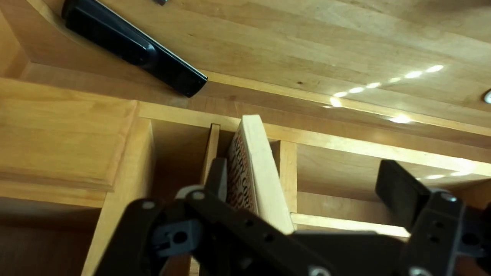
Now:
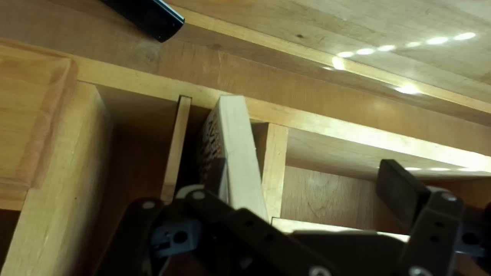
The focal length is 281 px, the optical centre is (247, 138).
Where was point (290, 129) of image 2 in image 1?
[298, 145]
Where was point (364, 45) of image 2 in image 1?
[354, 85]
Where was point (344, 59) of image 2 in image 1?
[340, 98]
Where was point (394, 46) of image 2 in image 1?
[379, 82]
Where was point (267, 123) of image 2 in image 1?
[279, 141]
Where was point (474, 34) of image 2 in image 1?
[442, 66]
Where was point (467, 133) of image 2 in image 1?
[467, 155]
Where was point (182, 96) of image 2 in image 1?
[213, 124]
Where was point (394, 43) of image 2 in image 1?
[379, 80]
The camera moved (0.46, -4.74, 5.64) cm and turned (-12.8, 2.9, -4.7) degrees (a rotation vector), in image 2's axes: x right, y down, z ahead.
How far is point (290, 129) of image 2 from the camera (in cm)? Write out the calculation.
Match in image 1: (298, 145)
Lens distortion: small
Without the rotation = (298, 145) rotated by (12.8, -2.9, 4.7) degrees = (286, 85)
Parallax in y = 85 − 129 = -44 px
Pixels from centre = 85 − 138 = -53 px
Depth = (focal length × move down − pixels from centre × move ahead) / parallax = (281 × (-4.74) − (-53) × 5.64) / (-44) = (-1331.94 − (-298.92)) / (-44) = -1033.02 / (-44) = 23.5 cm
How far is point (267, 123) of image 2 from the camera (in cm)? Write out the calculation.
Match in image 1: (279, 141)
Lens distortion: small
Without the rotation = (279, 141) rotated by (12.8, -2.9, 4.7) degrees = (267, 80)
Parallax in y = 80 − 123 = -43 px
Pixels from centre = 80 − 138 = -58 px
Depth = (focal length × move down − pixels from centre × move ahead) / parallax = (281 × (-4.74) − (-58) × 5.64) / (-43) = (-1331.94 − (-327.12)) / (-43) = -1004.82 / (-43) = 23.4 cm
